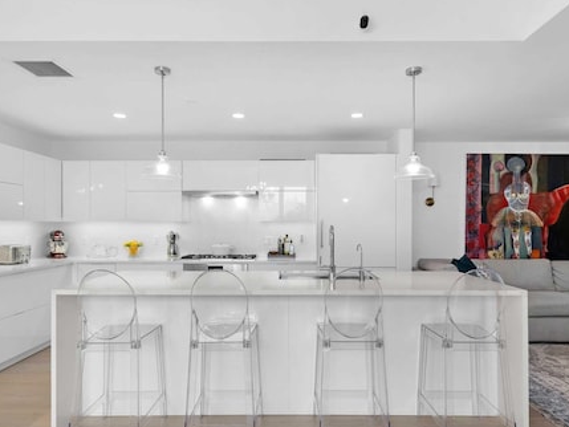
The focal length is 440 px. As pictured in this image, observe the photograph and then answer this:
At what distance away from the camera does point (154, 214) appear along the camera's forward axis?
18.3 ft

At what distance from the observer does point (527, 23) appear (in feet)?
8.48

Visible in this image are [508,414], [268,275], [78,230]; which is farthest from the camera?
[78,230]

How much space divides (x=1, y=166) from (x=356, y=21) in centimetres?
373

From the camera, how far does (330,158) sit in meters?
5.11

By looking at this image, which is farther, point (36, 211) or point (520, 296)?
point (36, 211)

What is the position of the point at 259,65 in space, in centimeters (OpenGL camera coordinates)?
(-17, 102, -308)

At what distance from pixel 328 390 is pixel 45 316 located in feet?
10.8

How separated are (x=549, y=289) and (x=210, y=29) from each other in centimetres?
492

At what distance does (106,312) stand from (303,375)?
1408mm

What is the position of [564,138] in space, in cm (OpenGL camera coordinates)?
(354, 94, -557)

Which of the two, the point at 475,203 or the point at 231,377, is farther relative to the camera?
the point at 475,203

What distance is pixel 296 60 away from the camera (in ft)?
9.77

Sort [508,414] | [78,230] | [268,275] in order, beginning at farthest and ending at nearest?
1. [78,230]
2. [268,275]
3. [508,414]

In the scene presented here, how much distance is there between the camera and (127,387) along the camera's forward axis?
9.65ft

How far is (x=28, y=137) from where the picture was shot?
5.43 meters

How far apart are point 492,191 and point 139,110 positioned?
4.46 metres

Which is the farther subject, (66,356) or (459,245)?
(459,245)

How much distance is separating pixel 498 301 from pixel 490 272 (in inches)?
7.7

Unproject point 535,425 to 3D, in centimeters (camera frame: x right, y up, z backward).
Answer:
(164, -138, -279)

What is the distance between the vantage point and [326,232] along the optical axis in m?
5.14

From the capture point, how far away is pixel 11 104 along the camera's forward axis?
4.12m

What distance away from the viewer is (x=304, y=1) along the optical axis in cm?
265
